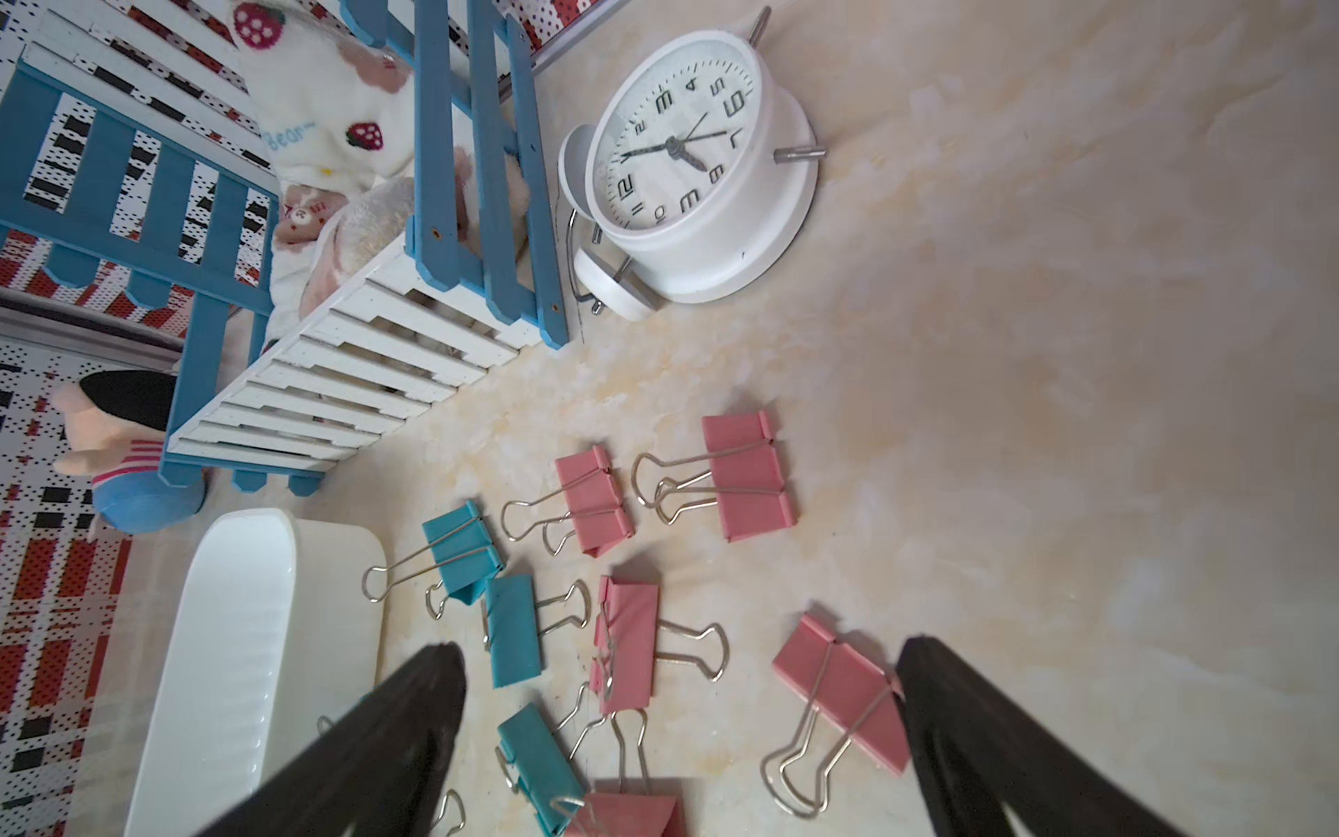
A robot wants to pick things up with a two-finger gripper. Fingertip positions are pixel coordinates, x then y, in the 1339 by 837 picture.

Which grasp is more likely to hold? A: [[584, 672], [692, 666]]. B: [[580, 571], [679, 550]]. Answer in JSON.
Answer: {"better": "A", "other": "slips"}

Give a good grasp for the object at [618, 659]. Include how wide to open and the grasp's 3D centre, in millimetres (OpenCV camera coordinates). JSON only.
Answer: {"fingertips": [[628, 728], [635, 557]], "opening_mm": 71, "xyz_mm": [-20, 101, 225]}

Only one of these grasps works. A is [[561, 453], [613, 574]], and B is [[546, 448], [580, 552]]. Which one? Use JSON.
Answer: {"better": "A", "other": "misses"}

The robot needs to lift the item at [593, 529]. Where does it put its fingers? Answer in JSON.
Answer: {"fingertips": [[577, 449], [621, 556]]}

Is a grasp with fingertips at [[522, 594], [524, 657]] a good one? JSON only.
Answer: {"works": false, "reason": "too_narrow"}

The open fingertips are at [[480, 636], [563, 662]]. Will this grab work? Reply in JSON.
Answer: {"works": true}

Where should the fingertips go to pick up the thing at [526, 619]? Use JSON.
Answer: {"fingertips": [[510, 557], [529, 706]]}

